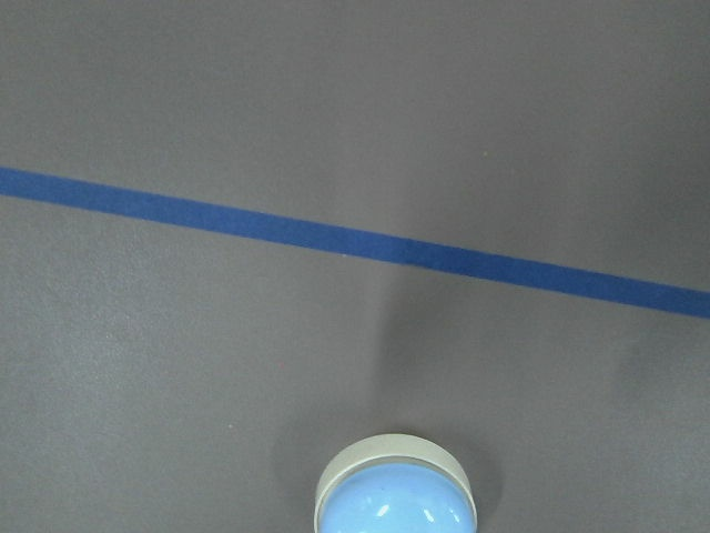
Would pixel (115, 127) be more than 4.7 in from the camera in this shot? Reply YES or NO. YES
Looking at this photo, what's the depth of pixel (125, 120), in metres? 0.190 m
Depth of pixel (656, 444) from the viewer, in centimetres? 22.0 cm
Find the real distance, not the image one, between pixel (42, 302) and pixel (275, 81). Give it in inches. 5.1 in
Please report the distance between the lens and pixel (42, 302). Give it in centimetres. 20.8 cm
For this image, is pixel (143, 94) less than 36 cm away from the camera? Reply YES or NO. YES
